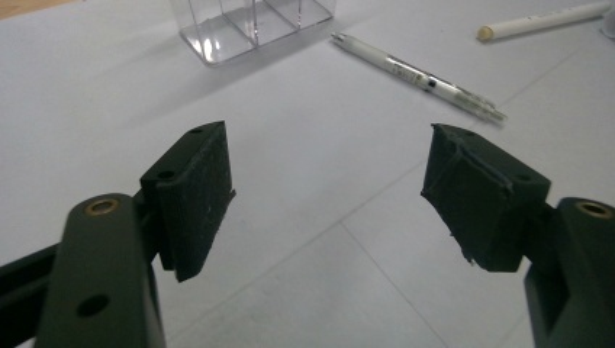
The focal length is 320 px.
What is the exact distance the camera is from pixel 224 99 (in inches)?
8.75

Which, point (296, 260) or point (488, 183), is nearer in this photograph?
point (488, 183)

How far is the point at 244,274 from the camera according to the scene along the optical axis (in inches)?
6.22

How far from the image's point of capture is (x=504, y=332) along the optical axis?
149 millimetres

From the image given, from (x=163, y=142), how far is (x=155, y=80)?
0.197 ft

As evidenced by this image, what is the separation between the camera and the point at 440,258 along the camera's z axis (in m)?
0.17

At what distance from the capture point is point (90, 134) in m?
0.20

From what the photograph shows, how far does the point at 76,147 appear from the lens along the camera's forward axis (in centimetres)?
19.4

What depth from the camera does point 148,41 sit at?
25.2 cm

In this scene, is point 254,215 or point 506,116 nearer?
point 254,215

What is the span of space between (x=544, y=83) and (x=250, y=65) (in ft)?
0.76

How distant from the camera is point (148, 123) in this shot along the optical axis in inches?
8.13

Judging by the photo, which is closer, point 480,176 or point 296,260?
point 480,176

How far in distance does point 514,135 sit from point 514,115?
0.80 inches

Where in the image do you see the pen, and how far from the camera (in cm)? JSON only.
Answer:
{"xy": [417, 74], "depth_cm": 23.3}

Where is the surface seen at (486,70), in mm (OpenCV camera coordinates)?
(145, -84, 253)

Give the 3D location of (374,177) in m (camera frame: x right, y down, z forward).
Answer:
(0.041, 0.002, 0.193)

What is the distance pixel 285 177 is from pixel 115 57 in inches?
6.72
